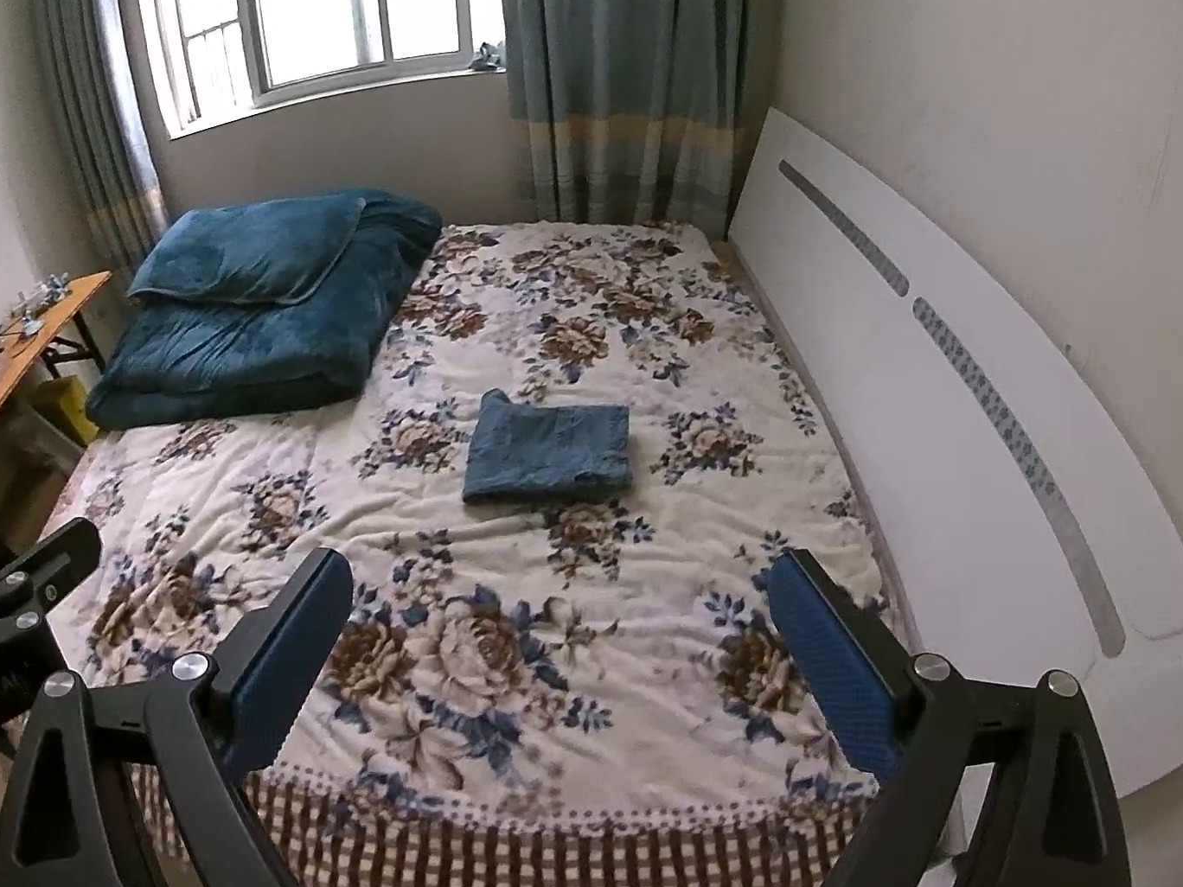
### What is the longest measurement of the pants at (550, 455)? Tell me briefly.
29.1 cm or so.

### Could you check which is nearer to the camera, the pants at (550, 455) or the white headboard at (969, 423)? Tell me briefly.
That would be the white headboard.

